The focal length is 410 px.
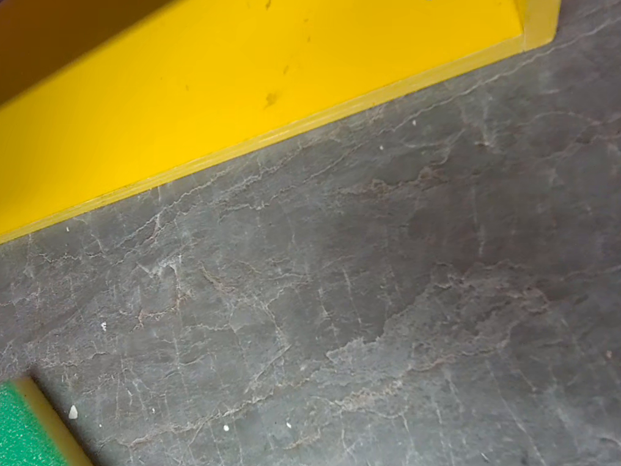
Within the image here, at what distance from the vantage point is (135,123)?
269 mm

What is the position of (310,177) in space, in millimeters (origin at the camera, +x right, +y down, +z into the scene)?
(0, -27, 220)

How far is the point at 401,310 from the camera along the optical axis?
186mm

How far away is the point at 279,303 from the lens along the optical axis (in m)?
0.214

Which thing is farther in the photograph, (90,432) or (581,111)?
(90,432)

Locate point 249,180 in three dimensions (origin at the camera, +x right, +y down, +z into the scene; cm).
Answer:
(-3.5, -2.7, 23.7)

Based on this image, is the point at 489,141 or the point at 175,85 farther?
the point at 175,85

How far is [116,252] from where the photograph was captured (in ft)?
0.899

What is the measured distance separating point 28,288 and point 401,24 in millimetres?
308

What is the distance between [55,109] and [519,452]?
0.350 meters

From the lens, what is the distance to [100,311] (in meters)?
0.271

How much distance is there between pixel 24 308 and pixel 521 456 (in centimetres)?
33.7

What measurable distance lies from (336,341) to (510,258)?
8.4 centimetres

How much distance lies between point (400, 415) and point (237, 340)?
93 millimetres

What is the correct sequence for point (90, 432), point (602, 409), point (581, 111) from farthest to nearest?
1. point (90, 432)
2. point (581, 111)
3. point (602, 409)

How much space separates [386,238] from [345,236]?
0.021 meters

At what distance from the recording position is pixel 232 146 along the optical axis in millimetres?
232

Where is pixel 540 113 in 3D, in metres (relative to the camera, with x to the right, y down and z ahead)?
(0.096, -0.046, 0.177)

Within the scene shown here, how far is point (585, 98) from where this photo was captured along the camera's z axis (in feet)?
0.562

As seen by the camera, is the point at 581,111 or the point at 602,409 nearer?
the point at 602,409

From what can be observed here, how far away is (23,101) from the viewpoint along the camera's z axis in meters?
0.329

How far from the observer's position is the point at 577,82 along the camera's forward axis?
174 millimetres

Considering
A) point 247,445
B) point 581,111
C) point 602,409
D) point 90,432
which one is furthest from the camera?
point 90,432
